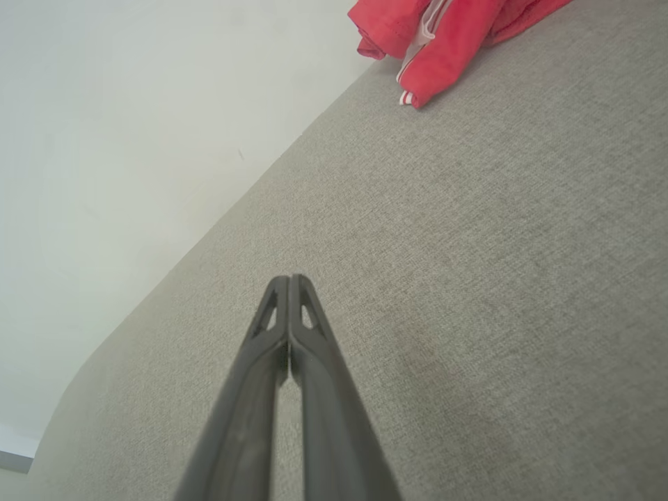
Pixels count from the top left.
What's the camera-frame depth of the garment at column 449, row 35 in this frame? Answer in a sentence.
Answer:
Measured from the camera, the garment at column 449, row 35 is 9 inches away.
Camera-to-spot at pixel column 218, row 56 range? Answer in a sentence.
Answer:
The spot at pixel column 218, row 56 is at a depth of 20 inches.
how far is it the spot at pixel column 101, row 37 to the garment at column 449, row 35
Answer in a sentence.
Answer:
The 3D distance between the spot at pixel column 101, row 37 and the garment at column 449, row 35 comes to 20 inches.
